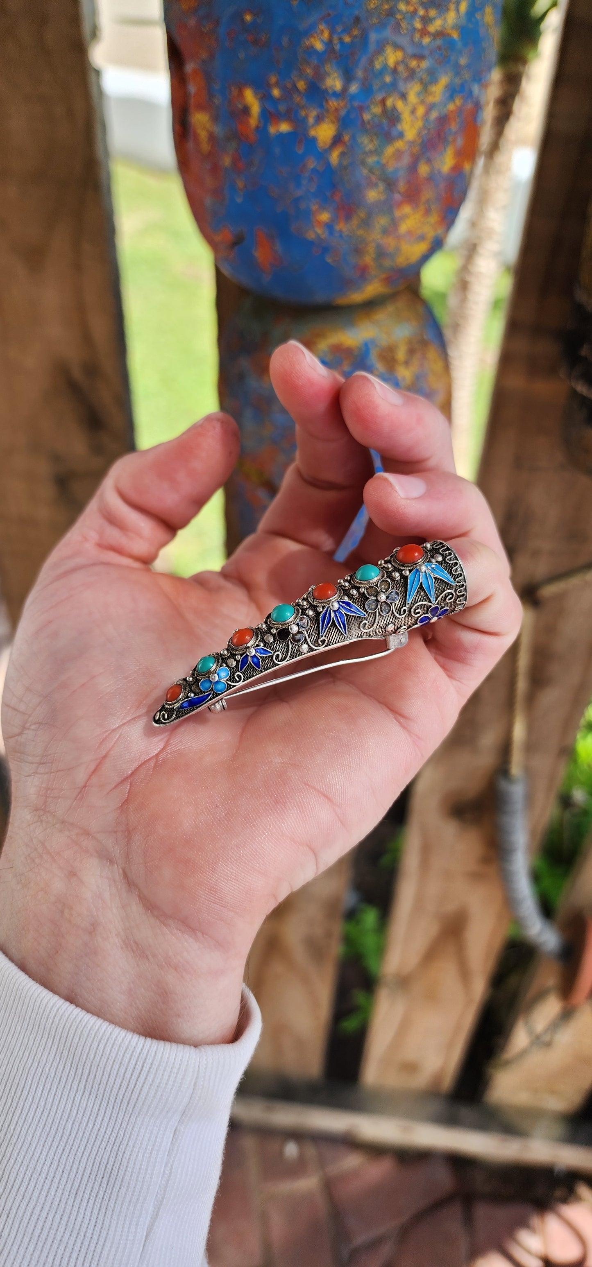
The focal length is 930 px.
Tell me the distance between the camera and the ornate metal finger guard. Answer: about 18.9cm
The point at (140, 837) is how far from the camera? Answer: about 19.1cm
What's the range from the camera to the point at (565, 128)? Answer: about 20.9cm
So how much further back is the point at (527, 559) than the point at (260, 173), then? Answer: about 8.1cm
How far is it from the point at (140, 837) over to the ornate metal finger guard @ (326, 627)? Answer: about 5.8cm
